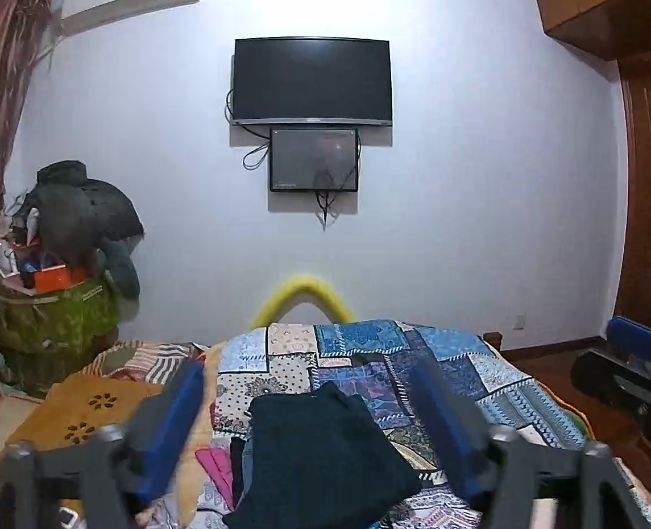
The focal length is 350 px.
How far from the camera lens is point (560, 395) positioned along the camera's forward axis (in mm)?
1474

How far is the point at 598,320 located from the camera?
1.92m

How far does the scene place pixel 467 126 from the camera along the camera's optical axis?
1591 mm

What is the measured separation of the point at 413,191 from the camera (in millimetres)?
1639

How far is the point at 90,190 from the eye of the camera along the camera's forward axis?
1368mm

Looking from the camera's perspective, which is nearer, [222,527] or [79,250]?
[222,527]

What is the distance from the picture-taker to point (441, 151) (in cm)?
160.9

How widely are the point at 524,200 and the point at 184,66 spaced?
75.23 inches

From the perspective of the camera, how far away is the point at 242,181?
1.57m

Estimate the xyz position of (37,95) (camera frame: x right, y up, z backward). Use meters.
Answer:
(-1.666, 1.015, -1.335)

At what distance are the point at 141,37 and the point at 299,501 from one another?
2.01 metres

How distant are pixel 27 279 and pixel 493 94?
2458mm

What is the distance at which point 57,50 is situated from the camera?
4.227 feet

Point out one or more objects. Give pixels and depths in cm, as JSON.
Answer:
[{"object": "patchwork quilt", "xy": [454, 361], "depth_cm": 82.7}, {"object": "wooden lap tray", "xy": [96, 406], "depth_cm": 66.2}, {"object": "cluttered green basket", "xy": [50, 315], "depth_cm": 114.9}, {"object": "TV", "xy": [312, 79], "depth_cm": 142.7}]

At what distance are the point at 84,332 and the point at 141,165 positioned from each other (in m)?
0.85

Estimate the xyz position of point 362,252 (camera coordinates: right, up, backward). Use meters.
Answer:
(0.178, 0.059, -1.681)

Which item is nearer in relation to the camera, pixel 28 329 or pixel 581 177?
pixel 28 329

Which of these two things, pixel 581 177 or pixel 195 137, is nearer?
pixel 195 137
